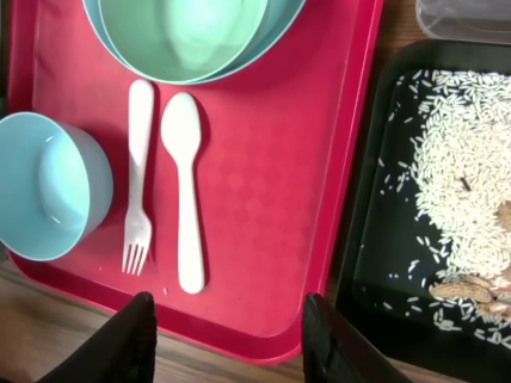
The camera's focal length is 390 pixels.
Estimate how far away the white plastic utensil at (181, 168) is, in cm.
30.9
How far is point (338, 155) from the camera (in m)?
0.258
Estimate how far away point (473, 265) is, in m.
0.242
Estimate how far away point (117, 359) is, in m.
0.065
